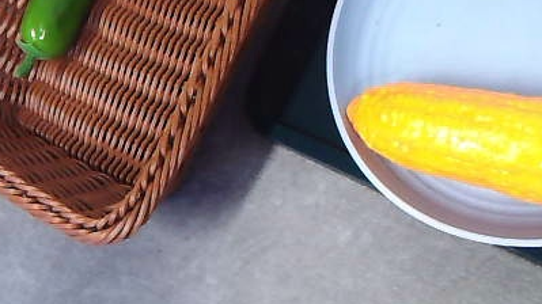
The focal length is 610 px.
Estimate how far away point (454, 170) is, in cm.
28.7
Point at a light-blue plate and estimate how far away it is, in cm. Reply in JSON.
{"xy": [439, 0], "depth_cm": 33.1}
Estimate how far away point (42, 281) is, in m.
0.39
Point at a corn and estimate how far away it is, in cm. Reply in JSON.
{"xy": [501, 148], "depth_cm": 26.9}
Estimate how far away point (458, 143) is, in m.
0.28
